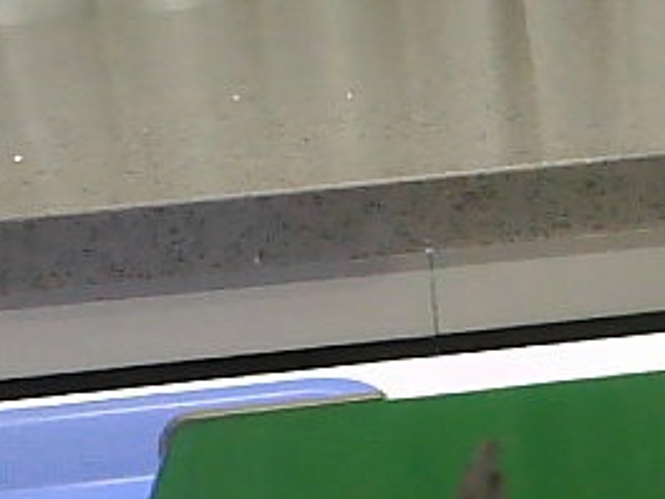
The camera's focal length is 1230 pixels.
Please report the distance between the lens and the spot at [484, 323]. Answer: Approximately 24.9 in.
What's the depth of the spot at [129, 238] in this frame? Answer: Approximately 24.2 in.
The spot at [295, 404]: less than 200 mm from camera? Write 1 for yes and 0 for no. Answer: 0
